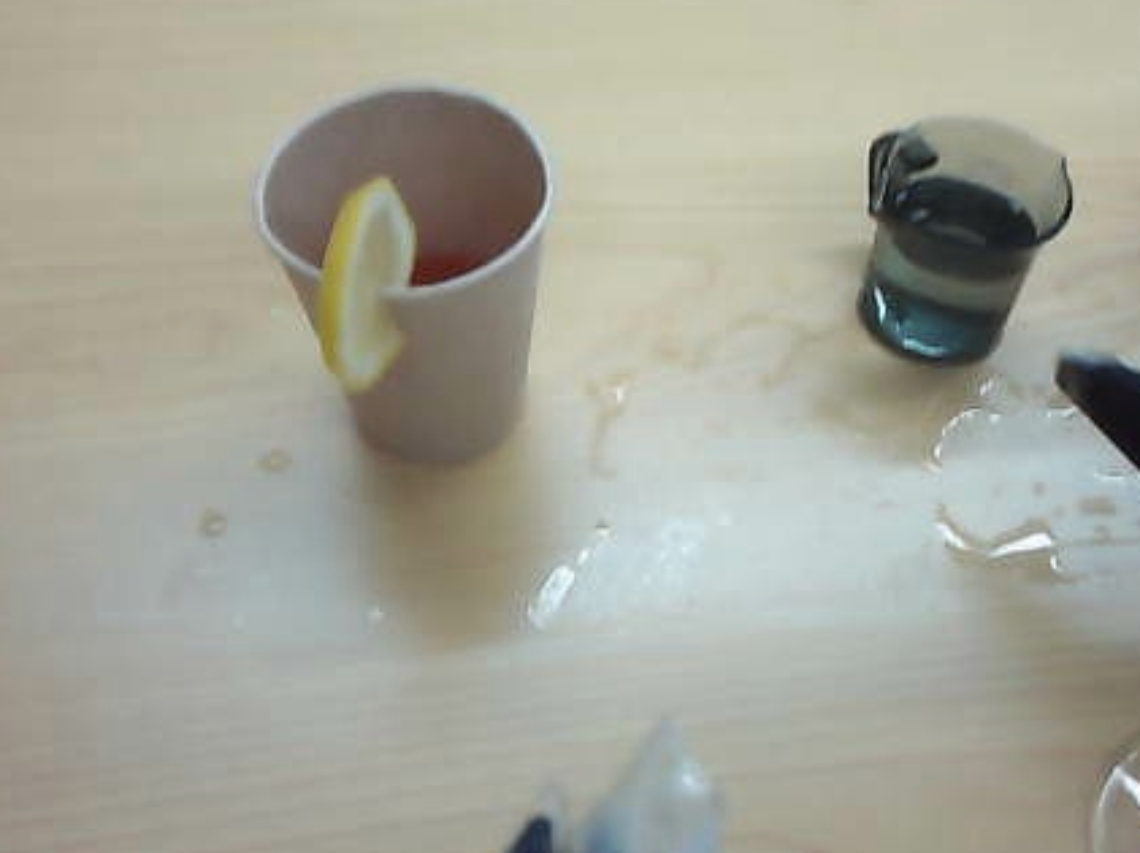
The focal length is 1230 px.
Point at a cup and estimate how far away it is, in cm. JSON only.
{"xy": [965, 236], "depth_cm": 37.1}
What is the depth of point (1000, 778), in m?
0.324
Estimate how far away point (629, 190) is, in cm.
44.7
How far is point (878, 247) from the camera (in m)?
0.393
